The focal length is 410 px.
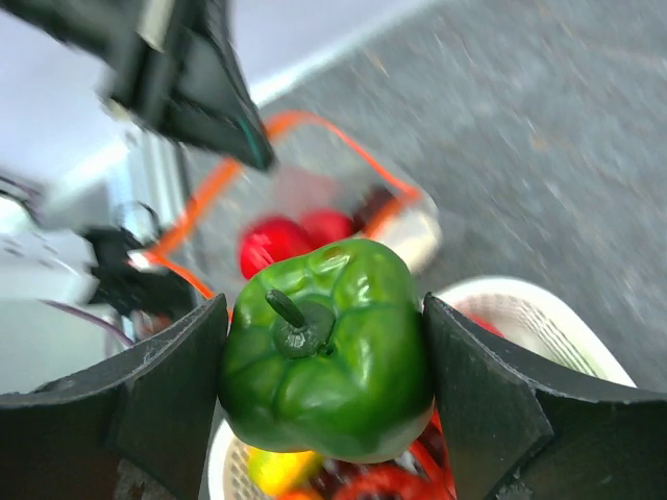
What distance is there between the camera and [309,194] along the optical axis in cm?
53.7

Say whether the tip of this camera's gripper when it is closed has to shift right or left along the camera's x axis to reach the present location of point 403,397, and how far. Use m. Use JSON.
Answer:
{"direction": "right", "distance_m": 0.023}

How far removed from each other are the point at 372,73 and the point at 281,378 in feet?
1.73

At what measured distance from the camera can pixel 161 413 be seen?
0.09 metres

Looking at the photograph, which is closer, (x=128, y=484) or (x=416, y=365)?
(x=128, y=484)

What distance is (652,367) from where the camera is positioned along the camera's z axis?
0.36 m

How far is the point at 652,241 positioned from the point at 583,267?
2.60 inches

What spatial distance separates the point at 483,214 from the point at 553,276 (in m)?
0.10

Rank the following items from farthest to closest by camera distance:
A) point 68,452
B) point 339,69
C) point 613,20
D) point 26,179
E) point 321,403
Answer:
1. point 26,179
2. point 339,69
3. point 613,20
4. point 321,403
5. point 68,452

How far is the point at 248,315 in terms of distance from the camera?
138 mm

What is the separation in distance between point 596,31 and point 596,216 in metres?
0.23

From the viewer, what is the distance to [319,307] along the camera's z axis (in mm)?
128

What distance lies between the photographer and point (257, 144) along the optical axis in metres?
0.27

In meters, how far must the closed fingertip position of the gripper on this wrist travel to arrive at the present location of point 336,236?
0.27

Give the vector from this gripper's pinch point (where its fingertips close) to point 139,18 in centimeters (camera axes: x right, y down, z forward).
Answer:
(-9.6, -14.0, 5.7)

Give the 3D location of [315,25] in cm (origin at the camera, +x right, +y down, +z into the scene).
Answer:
(-2.5, -34.2, 61.4)

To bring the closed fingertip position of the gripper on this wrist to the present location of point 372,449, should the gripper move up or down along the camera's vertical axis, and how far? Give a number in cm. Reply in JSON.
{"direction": "down", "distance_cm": 3.6}

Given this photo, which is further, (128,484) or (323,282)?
(323,282)

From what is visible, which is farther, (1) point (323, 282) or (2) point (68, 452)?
(1) point (323, 282)

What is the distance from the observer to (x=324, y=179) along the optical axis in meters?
0.54

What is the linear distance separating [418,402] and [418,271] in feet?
1.13

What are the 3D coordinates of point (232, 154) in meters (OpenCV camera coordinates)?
(-0.065, -0.063, 0.268)

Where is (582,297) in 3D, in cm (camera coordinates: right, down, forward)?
(24.5, 4.6, 39.5)

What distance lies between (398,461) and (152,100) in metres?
0.32

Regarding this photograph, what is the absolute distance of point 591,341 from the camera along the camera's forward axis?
1.007 feet

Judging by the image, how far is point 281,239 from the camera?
0.37 m

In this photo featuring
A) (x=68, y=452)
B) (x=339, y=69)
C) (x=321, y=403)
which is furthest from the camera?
(x=339, y=69)
